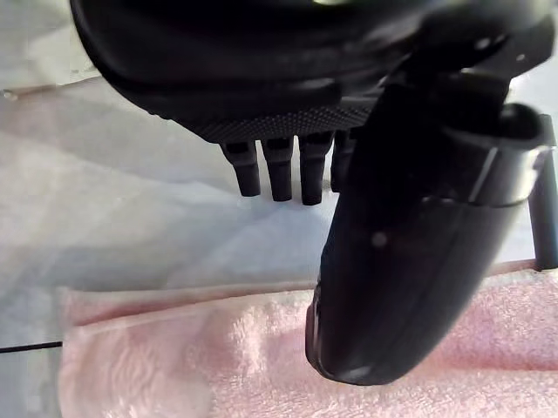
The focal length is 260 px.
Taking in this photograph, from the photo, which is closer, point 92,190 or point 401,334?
point 401,334

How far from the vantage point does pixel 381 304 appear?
0.058 meters

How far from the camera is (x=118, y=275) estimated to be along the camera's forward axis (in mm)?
219

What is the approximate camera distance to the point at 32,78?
0.209 meters

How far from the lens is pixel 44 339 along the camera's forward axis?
8.49 inches

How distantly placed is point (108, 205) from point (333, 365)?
231mm

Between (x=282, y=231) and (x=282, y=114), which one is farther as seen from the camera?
(x=282, y=231)

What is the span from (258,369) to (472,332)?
12.7 cm

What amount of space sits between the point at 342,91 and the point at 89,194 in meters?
0.251

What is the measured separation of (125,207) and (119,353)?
0.119 metres

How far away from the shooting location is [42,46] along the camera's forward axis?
0.578 ft

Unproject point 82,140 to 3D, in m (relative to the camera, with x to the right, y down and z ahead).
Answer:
(-0.181, -0.068, 0.225)

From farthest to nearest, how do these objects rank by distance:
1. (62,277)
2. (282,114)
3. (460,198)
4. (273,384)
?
(62,277), (273,384), (282,114), (460,198)

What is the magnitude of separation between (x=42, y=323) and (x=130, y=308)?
0.397 feet

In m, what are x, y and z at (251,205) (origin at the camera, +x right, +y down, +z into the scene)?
(-0.036, -0.012, 0.225)

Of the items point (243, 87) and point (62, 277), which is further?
point (62, 277)

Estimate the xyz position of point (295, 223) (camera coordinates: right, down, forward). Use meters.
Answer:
(0.002, 0.003, 0.223)

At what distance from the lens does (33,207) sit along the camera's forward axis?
0.729 feet

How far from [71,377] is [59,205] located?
0.467 ft

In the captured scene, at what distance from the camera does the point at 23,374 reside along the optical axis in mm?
209

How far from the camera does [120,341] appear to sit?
0.531 feet

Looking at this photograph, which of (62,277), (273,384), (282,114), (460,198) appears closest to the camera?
(460,198)

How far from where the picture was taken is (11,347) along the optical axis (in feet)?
0.702
